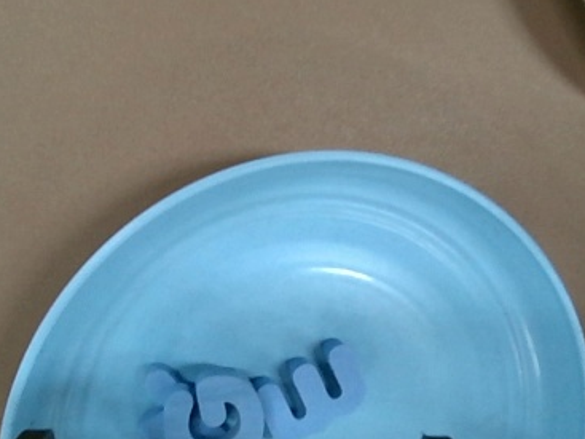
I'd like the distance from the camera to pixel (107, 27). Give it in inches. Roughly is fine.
7
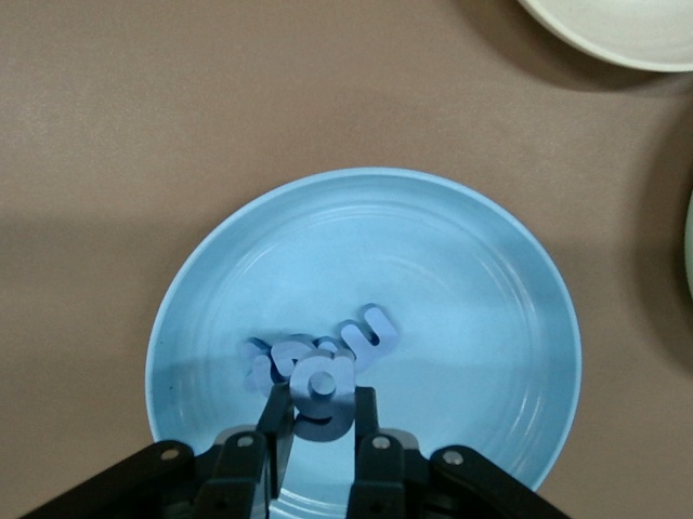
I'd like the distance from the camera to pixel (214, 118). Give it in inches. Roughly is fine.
7
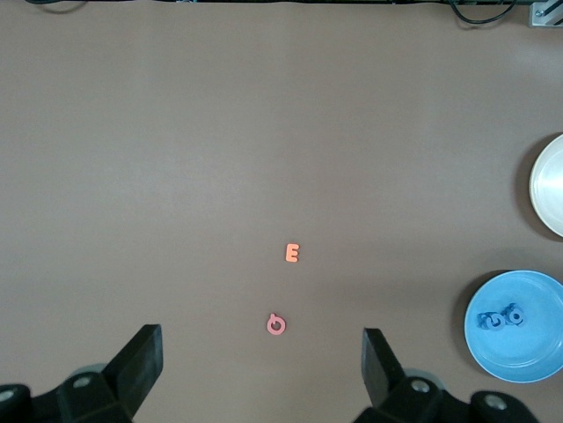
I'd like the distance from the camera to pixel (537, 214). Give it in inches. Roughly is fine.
23
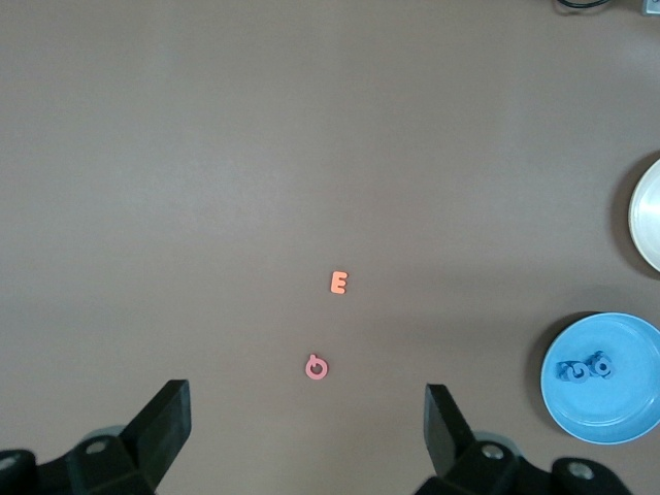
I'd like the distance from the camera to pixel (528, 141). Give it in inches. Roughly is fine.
23
